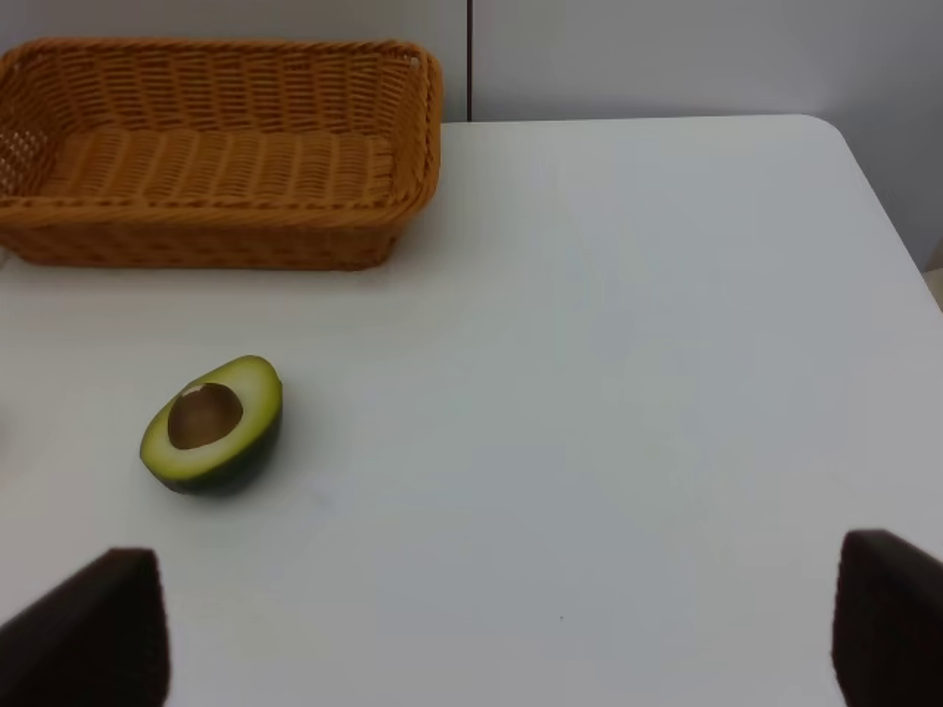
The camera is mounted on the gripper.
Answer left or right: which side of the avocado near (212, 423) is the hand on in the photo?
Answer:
Right
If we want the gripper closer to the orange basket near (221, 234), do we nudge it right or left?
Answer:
Left
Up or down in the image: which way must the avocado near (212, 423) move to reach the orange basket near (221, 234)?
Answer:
Up
